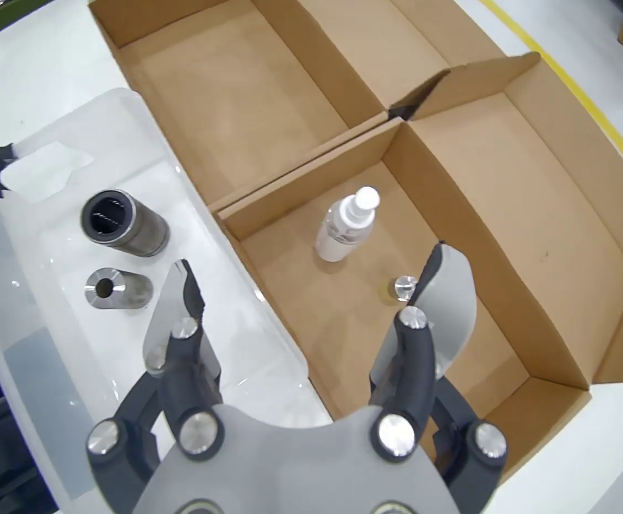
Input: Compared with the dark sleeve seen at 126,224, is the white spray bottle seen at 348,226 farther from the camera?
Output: No
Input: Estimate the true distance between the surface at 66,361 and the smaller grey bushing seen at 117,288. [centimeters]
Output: Looks like 12.3 centimeters.
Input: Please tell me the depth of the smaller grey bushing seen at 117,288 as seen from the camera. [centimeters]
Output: Maybe 23.2 centimeters.
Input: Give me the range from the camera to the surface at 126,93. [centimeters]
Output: That's 21.6 centimeters.
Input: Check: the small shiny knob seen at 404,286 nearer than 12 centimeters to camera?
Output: No
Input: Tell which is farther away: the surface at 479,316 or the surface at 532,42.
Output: The surface at 532,42.
